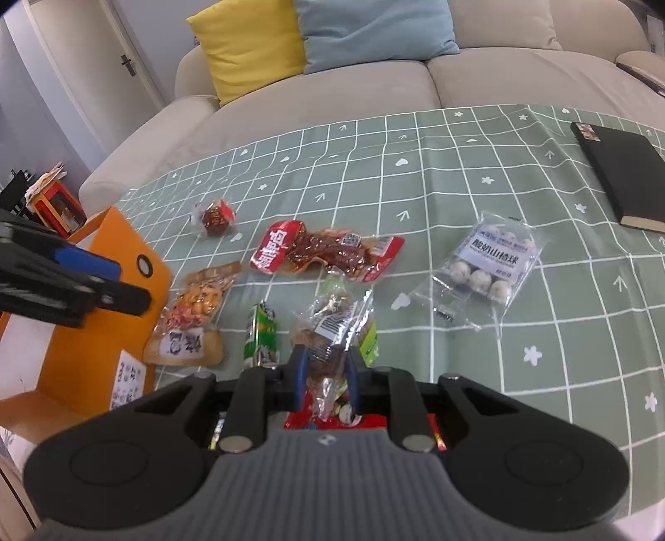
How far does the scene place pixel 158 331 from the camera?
268 mm

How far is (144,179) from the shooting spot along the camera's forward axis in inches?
28.01

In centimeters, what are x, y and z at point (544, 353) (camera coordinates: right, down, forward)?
(14.4, 4.8, 16.7)

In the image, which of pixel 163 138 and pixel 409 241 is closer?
pixel 409 241

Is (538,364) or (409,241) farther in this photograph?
(409,241)

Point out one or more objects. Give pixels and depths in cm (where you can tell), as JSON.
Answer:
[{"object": "green checked cloth", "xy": [457, 167], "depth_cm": 31.3}, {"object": "clear snack packet", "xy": [333, 333]}]

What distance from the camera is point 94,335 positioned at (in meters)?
0.198

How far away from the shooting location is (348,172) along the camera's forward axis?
0.370m

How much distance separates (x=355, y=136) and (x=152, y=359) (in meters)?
0.401

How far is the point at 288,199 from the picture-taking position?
14.54 inches

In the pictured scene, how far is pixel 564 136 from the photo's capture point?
290 millimetres

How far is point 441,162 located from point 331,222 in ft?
0.490

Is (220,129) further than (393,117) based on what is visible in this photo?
Yes

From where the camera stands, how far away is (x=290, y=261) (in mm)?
289

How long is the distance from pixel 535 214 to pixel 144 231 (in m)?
0.562

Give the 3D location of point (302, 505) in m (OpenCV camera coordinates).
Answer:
(-0.004, 0.036, 0.040)

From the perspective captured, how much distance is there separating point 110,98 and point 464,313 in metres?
2.914

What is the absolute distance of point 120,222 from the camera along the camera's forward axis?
271mm
